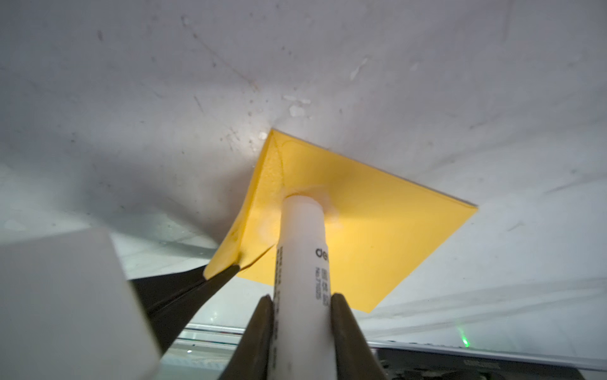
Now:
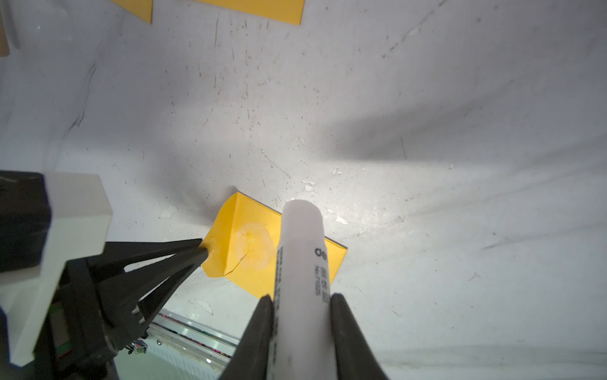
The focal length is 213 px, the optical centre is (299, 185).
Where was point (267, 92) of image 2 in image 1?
out of view
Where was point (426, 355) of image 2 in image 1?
[424, 304]
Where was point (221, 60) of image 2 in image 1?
out of view
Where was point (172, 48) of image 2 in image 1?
out of view
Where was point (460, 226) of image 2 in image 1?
[534, 163]
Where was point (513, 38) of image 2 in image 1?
out of view
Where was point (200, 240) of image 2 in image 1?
moved
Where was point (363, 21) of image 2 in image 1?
out of view
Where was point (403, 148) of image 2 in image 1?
[507, 17]
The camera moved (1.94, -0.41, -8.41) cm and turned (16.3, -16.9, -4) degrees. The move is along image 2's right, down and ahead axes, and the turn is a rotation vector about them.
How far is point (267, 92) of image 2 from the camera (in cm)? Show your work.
In image 1: out of view, so can't triangulate
Estimated depth ≈ 16.0 cm
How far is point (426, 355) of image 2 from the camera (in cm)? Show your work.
In image 1: (424, 304)
Lens distortion: small, but non-square pixels can throw off triangulation
Estimated depth ≈ 18.5 cm
